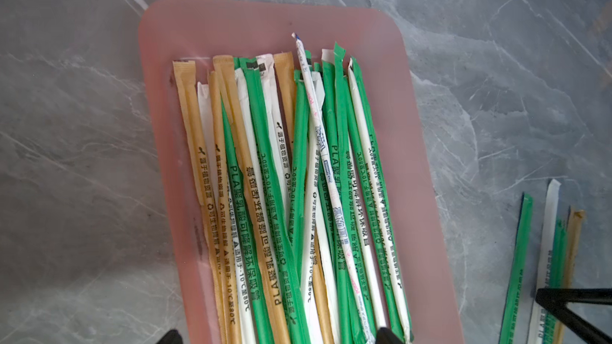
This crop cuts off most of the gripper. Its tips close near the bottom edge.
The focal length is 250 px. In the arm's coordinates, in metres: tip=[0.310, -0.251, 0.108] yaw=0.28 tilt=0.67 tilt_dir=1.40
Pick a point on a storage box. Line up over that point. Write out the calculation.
Storage box: pixel (429, 183)
Going straight down, the gripper lands at: (243, 295)
Offset right in the image ≈ 0.137 m
Offset up in the image ≈ 0.075 m
Image right, in the arm's axes = (cos(yaw), sin(yaw)) = (cos(0.28), sin(0.28)) = (0.961, 0.276)
Image up, in the arm's axes = (-sin(yaw), cos(yaw)) = (-0.276, 0.961)
Move = offset right × image right + offset up × image up = 0.137 × (0.961, 0.276) + 0.075 × (-0.276, 0.961) = (0.111, 0.110) m
Goal = tip + move = (0.310, -0.251) + (0.111, 0.110) = (0.421, -0.141) m
Length of the move = √(0.111² + 0.110²) = 0.156 m
Lined up before the move (within 0.02 m)? 0.156 ≥ 0.02, so no
